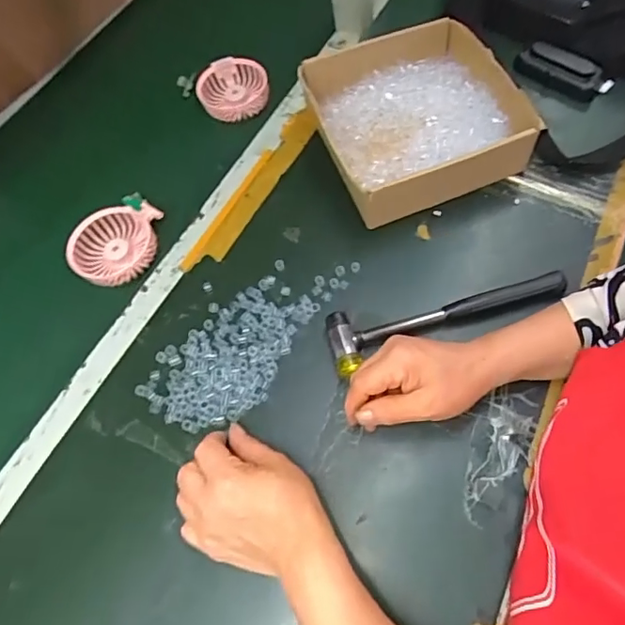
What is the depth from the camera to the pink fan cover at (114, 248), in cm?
60.3
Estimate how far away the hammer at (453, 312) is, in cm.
52.8
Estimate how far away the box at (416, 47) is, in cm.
62.4
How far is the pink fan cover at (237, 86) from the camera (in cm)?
71.8
